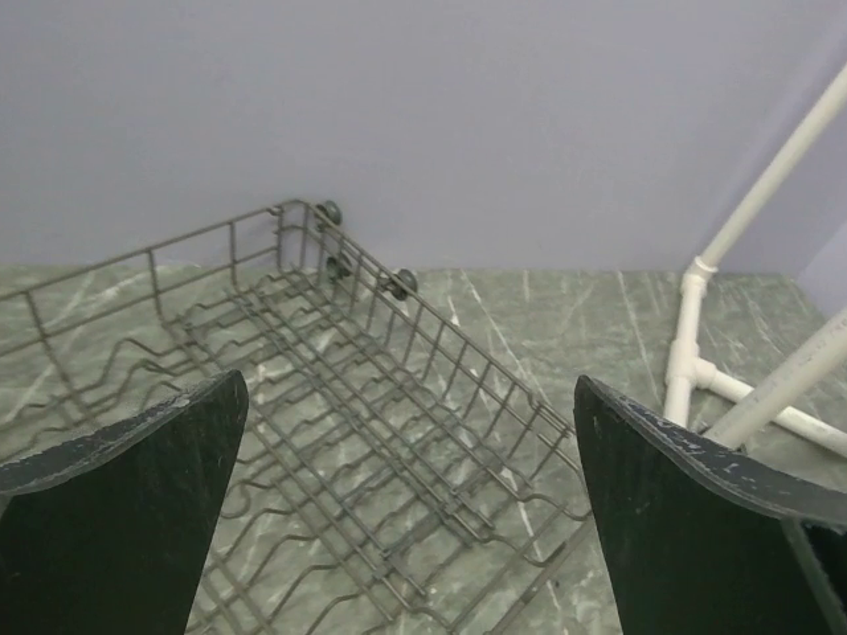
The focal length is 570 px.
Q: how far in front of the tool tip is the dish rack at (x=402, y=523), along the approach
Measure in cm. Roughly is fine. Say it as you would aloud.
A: Nine centimetres
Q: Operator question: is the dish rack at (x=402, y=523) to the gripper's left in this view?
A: Yep
